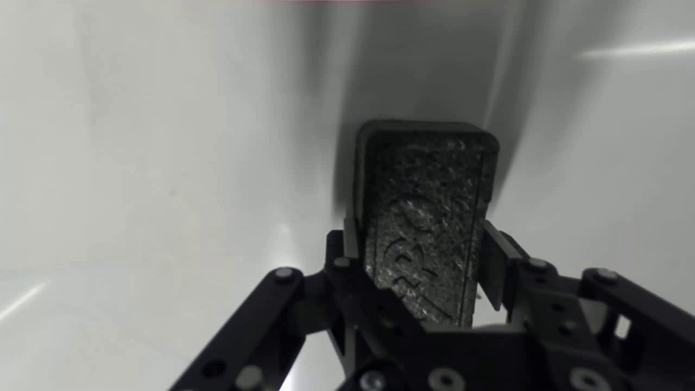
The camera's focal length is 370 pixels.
How far is the black whiteboard eraser at column 423, row 179 from where the picture was taken? I need it in mm. Just the number. Answer: 139
What's the distance from my viewpoint to point column 252, row 98? I need it in mm. Just the number. Answer: 158
How far is the black whiteboard eraser at column 423, row 179 to point column 392, row 211? I need it in mm. Just the number. Answer: 17
What's the z-distance of point column 120, row 245 from the camera? I need it in mm. Just the number. Answer: 179
Work out how far point column 120, row 245 is from point column 252, row 98. I need it in mm. Just the number. Answer: 97
Range to point column 311, row 255? I need it in mm. Just the number. Answer: 186
What distance is point column 291, row 98 from the camera at? I need it in mm. Just the number. Answer: 159
If you stretched a string from point column 291, row 98 straight to point column 115, row 152, how long would it be? I need it in mm. Just the number. Answer: 81
